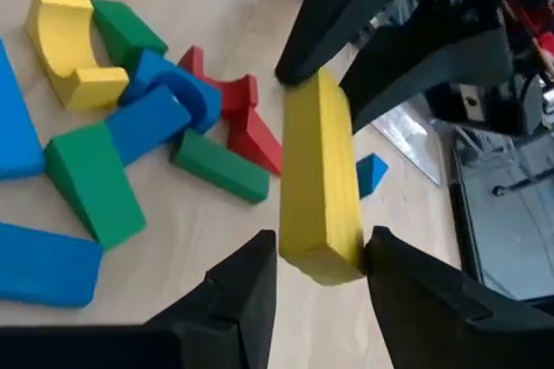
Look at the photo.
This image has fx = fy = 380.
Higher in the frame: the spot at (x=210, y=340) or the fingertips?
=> the fingertips
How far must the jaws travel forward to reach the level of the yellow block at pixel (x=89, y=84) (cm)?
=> approx. 11.3 cm
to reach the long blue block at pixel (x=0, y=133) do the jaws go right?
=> no
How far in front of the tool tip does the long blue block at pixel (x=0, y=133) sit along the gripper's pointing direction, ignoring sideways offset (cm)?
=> approx. 7.6 cm
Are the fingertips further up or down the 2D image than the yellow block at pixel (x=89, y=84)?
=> down
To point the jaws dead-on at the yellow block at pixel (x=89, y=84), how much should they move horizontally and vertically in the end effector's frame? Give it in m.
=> left by 0.117 m, up by 0.031 m
